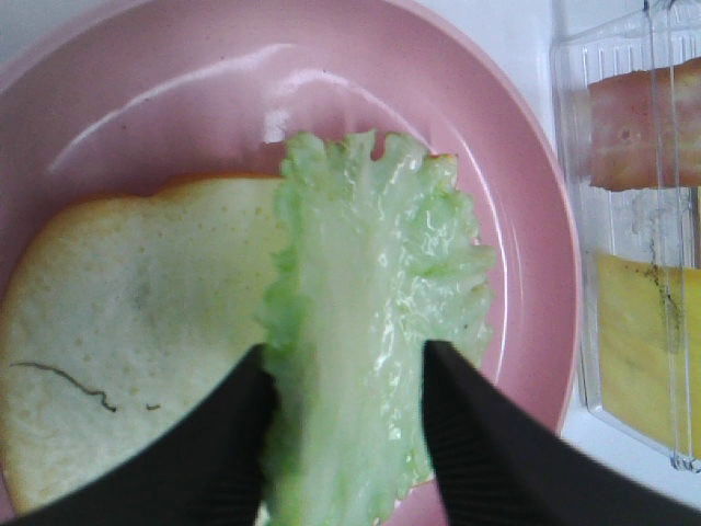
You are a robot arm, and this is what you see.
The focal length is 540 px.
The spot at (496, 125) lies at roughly 181mm from the camera.
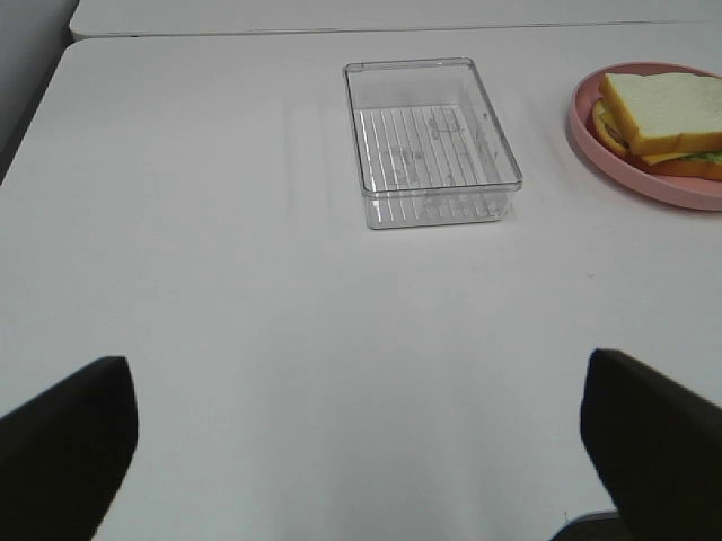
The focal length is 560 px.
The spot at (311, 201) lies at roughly 506mm from the camera.
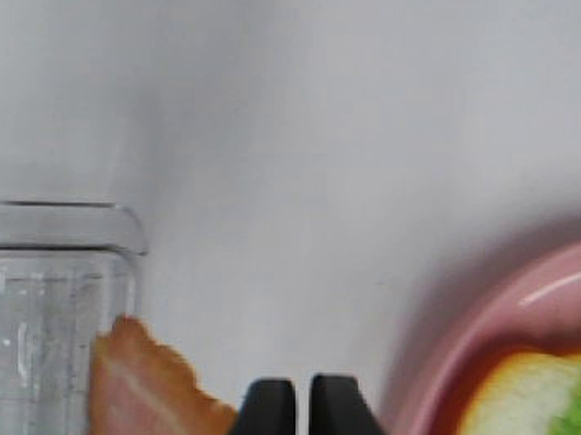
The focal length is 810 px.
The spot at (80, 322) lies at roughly 263mm from the camera.
